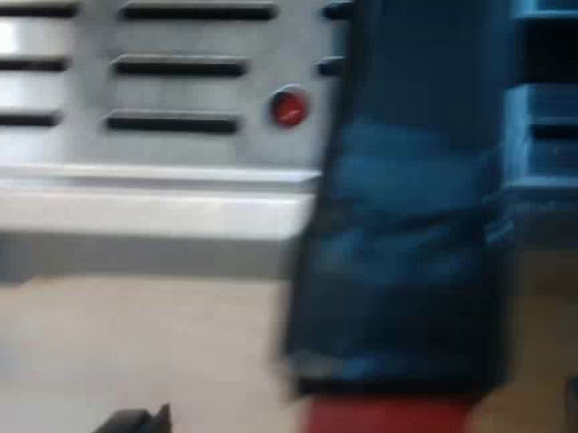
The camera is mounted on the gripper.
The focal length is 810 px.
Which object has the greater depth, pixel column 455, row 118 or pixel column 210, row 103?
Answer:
pixel column 210, row 103
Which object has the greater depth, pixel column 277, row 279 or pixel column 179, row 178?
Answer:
pixel column 277, row 279
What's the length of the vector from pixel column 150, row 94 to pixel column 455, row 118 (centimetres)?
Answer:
~14.4 centimeters
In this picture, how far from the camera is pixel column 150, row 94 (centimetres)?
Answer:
~22.3 centimeters
